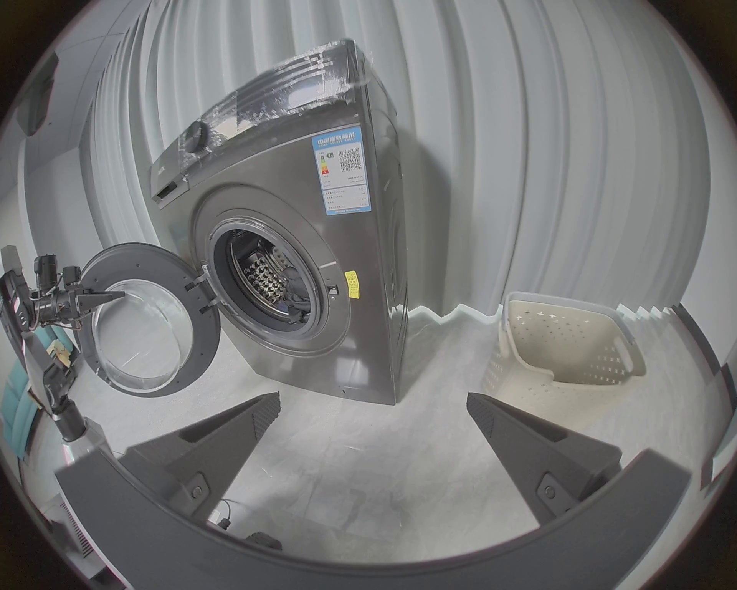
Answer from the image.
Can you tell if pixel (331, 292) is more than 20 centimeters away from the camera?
yes
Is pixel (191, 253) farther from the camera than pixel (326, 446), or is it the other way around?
pixel (326, 446)
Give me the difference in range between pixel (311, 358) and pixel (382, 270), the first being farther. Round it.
about 22 centimeters
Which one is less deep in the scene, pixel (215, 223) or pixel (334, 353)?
pixel (215, 223)
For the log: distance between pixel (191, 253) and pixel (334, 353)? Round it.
about 47 centimeters
